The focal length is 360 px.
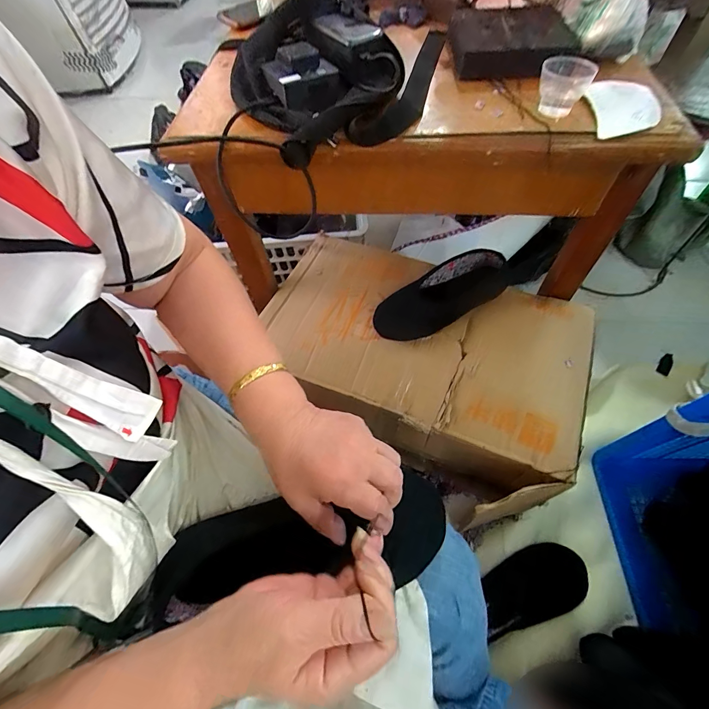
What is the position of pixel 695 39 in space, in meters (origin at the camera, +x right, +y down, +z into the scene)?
(0.789, -0.730, 0.789)

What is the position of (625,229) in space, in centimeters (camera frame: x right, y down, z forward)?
(76.3, -35.5, 98.3)

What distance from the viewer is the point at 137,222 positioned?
26.1 cm

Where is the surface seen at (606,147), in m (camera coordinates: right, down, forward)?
(0.290, -0.239, 0.400)

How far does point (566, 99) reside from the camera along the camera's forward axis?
15.57 inches

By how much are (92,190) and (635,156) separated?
535 mm

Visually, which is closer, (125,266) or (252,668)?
(252,668)

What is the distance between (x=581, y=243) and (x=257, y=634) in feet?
2.014

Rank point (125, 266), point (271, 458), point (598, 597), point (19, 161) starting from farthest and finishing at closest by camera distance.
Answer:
point (598, 597) → point (271, 458) → point (125, 266) → point (19, 161)

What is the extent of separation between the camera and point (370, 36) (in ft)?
1.414

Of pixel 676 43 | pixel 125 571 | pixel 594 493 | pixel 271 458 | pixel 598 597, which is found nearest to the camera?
pixel 125 571

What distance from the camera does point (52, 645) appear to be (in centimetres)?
27.8

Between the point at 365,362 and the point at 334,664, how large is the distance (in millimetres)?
421

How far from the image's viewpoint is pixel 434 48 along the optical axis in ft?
1.651

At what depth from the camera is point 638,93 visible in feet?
1.401

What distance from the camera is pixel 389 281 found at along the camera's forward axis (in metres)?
0.672

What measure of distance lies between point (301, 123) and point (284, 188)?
115 millimetres

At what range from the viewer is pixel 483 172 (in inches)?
16.62

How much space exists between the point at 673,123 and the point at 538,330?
0.978 ft

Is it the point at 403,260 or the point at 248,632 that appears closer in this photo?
the point at 248,632

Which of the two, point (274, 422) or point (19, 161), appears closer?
point (19, 161)

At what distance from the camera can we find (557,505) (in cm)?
70.8

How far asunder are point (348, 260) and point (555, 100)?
40.3 centimetres
